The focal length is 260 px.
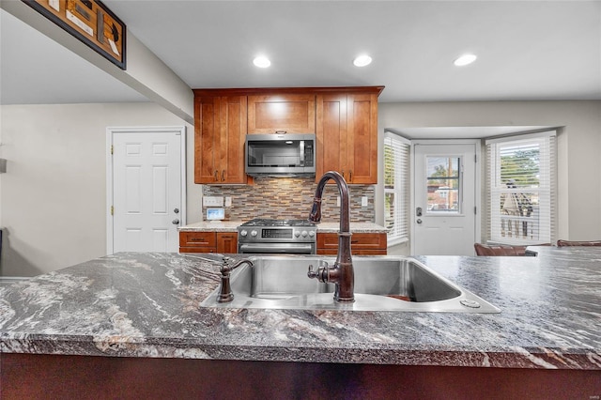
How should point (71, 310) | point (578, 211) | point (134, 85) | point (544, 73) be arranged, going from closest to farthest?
point (71, 310), point (134, 85), point (544, 73), point (578, 211)

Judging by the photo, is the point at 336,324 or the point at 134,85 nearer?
the point at 336,324

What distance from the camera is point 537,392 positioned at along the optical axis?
60 cm

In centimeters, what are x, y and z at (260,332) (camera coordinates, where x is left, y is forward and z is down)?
(9, 62, 31)

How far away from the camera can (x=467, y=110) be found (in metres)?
3.37

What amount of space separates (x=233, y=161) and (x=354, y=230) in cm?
158

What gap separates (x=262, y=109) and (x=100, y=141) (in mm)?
2368

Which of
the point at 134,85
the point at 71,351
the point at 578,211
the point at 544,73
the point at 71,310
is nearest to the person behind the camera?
the point at 71,351

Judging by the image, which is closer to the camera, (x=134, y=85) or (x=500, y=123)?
(x=134, y=85)

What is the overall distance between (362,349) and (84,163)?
14.4 feet

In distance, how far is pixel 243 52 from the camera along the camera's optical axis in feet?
7.43

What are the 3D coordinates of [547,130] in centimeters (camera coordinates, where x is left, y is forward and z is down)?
(-327, 345, -93)

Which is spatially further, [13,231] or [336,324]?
[13,231]

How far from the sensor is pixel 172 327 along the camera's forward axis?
64 cm

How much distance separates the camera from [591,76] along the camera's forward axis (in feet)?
8.82

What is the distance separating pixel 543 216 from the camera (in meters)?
3.47

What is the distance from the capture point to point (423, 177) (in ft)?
12.6

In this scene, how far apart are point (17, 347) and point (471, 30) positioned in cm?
289

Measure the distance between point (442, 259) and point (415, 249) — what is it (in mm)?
2726

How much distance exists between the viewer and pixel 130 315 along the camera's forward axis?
2.29 ft

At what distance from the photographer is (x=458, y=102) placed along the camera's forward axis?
3.38 metres

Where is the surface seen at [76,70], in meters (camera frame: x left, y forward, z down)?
(2.32, 2.70, -1.34)

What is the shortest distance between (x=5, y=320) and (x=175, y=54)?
233cm
